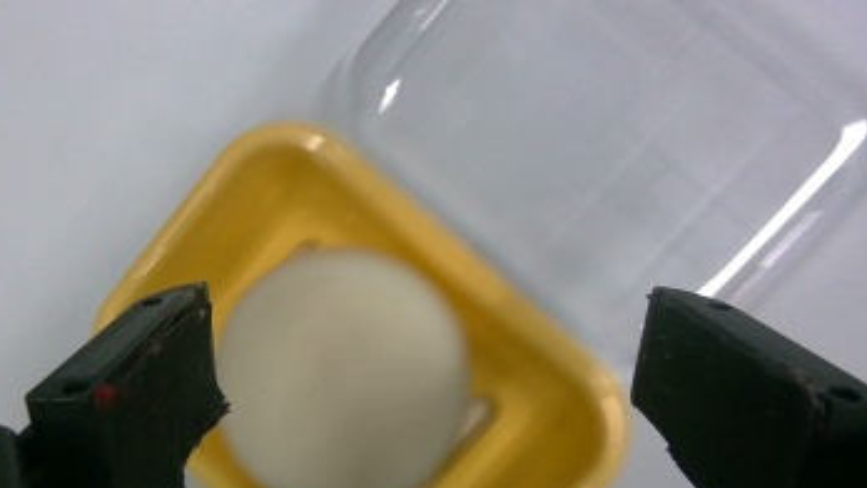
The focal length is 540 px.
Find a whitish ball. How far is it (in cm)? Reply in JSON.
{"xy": [342, 377], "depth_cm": 13.1}
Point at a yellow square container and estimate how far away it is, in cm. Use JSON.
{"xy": [544, 449], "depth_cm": 15.7}
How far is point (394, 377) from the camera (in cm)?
13.0
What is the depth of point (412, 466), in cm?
12.9
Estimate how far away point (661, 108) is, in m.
0.162
